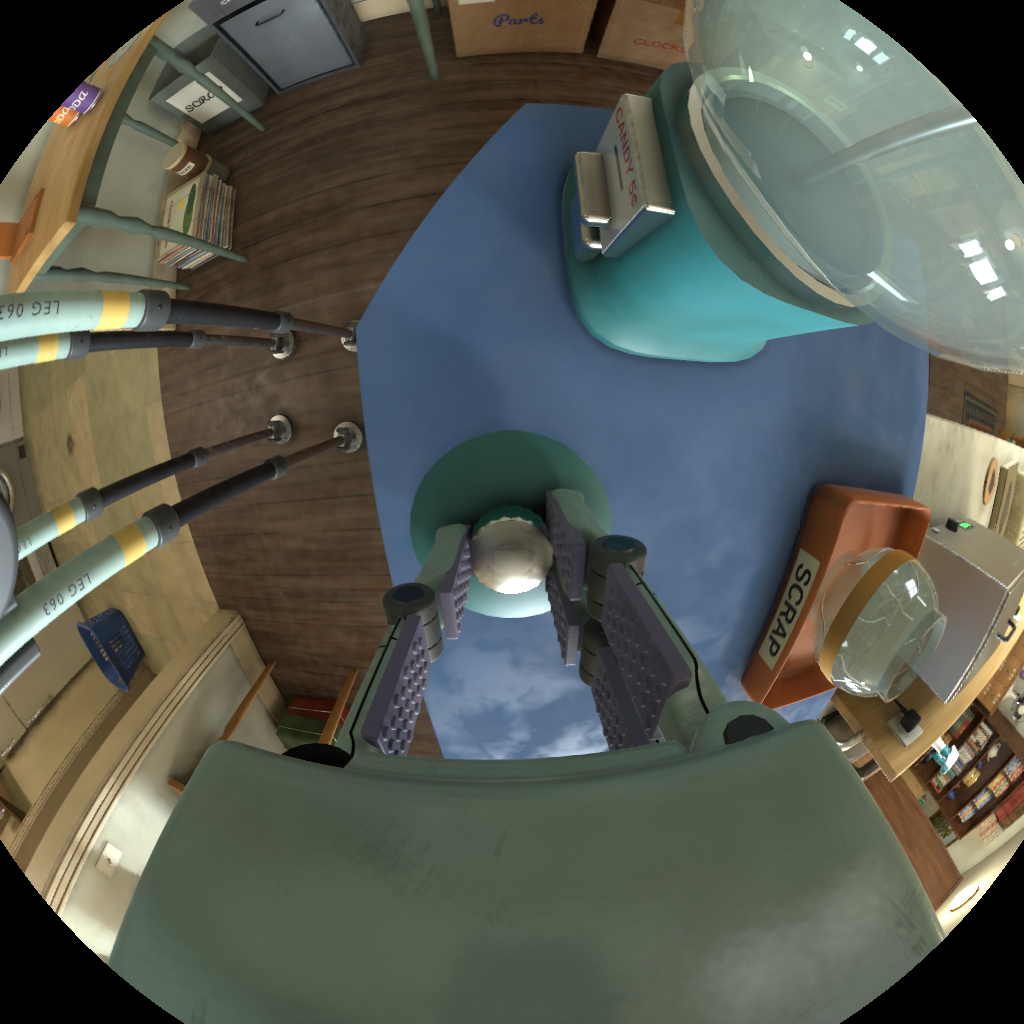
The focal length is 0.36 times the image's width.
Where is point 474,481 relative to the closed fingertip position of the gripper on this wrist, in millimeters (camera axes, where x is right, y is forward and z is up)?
(-14, 12, 31)

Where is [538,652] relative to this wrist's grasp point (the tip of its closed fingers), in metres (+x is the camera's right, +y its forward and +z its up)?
(0.019, 0.116, -0.080)

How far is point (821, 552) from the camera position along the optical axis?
0.624ft

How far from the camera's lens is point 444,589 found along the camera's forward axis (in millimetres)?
99

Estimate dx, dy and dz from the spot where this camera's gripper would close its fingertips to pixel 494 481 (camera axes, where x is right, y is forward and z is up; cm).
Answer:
(-0.6, 1.2, 3.1)

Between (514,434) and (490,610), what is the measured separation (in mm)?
82

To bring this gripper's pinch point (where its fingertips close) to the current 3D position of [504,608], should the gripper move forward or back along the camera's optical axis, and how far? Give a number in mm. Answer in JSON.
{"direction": "forward", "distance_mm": 36}

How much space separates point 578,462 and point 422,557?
0.079m

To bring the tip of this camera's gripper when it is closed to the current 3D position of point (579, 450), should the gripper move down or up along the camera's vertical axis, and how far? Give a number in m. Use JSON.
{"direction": "up", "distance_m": 0.053}

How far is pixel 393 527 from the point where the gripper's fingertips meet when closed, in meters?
0.106

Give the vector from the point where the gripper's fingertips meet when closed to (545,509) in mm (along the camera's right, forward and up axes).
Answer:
(14, 16, 20)

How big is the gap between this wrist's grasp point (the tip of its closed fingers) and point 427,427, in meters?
0.098

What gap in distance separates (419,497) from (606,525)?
0.080 meters

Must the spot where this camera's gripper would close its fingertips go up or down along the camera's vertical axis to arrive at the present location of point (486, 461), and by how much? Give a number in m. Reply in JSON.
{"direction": "up", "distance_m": 0.039}

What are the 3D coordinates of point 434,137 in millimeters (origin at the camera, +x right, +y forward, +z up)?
(-237, 680, 1144)

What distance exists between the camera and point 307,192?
717mm

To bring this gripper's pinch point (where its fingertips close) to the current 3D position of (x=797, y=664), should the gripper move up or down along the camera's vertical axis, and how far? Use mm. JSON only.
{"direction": "down", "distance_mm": 134}

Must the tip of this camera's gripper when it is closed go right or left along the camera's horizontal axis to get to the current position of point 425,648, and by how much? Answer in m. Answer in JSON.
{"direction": "left", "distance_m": 0.022}

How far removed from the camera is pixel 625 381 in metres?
0.182

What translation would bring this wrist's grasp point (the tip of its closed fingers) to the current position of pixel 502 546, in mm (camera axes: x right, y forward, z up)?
(-3, 0, 7)
